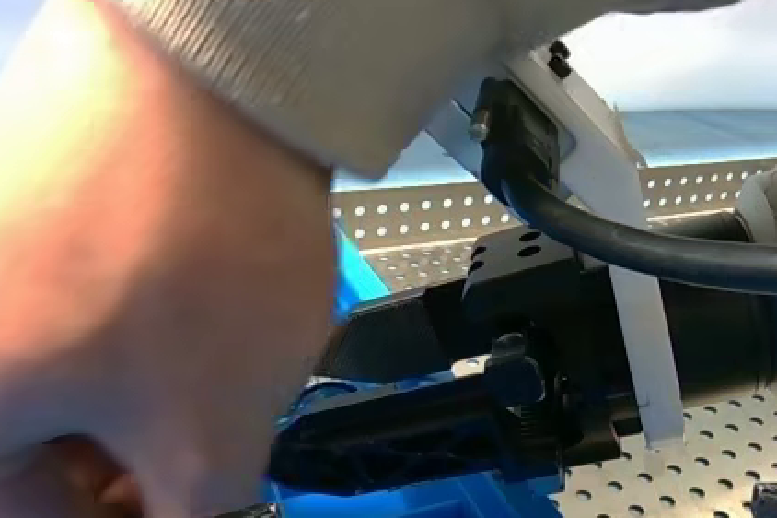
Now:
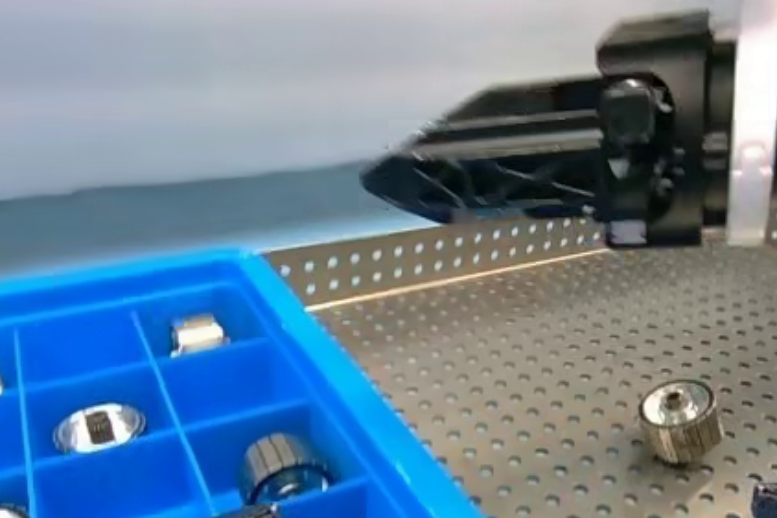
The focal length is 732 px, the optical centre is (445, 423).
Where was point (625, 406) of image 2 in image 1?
hidden
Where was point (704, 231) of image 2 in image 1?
moved
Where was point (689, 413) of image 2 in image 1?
hidden
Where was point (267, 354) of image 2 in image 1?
hidden
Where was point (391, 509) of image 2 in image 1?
hidden
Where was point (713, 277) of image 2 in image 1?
hidden
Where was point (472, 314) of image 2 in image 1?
hidden
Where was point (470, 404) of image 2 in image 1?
hidden
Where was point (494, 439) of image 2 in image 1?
hidden
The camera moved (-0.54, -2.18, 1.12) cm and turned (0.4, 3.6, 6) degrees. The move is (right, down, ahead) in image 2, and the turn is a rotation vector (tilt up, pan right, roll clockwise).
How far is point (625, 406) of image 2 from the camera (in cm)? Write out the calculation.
In image 1: hidden, so can't triangulate
Depth by eye ≈ 40.1 cm
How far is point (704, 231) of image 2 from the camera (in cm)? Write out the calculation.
In image 1: it moved, so can't triangulate
Depth by eye ≈ 18.7 cm
